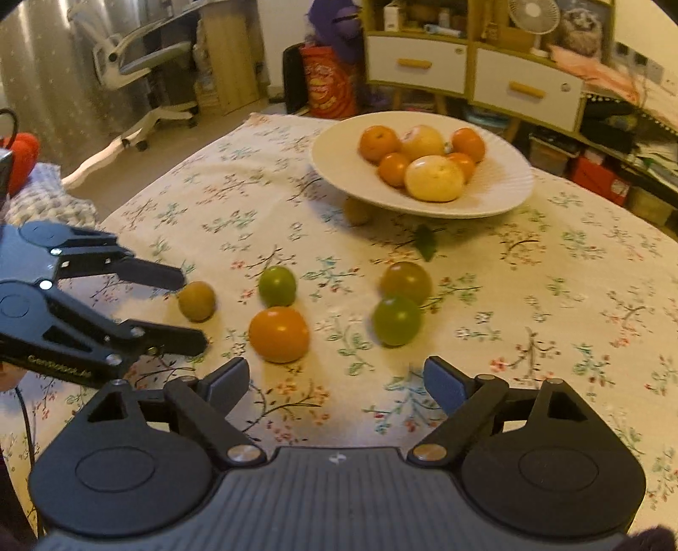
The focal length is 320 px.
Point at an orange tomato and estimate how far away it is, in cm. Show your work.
Position in the image: (279, 332)
Opposite edges: (269, 308), (287, 362)
Apparent size = sqrt((287 - 269)**2 + (362 - 308)**2) = 57 px
Physical size ~ 3.2 cm
Depth = focal length * physical size / apparent size = 320 * 3.2 / 57 = 18.0 cm
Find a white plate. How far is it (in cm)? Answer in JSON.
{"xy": [502, 182], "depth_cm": 24.5}
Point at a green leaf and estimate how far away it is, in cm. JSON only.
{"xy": [424, 237], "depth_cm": 24.0}
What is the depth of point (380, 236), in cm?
24.8
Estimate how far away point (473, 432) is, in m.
0.061
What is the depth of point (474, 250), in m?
0.223
